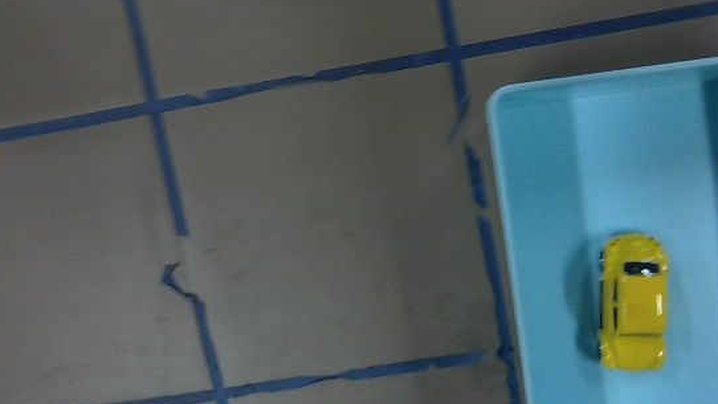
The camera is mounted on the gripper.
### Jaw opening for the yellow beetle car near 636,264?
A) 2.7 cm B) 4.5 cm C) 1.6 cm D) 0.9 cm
B

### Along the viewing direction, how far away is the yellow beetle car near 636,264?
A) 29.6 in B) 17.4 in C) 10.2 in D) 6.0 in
B

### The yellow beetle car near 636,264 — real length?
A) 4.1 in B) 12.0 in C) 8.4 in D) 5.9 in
A

